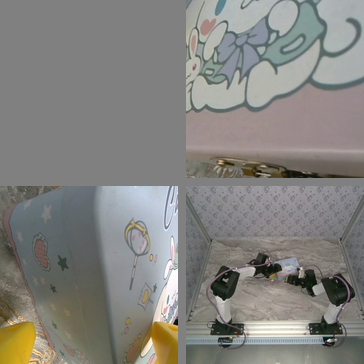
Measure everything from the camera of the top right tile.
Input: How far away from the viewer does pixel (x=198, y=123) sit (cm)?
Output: 7.1 centimeters
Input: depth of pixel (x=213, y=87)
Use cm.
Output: 7.2 centimeters
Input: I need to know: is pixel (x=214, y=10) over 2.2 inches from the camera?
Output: yes
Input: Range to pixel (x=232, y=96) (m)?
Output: 0.065 meters
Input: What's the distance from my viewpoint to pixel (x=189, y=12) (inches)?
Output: 4.0 inches
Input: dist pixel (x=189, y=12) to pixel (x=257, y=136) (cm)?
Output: 6.5 centimeters
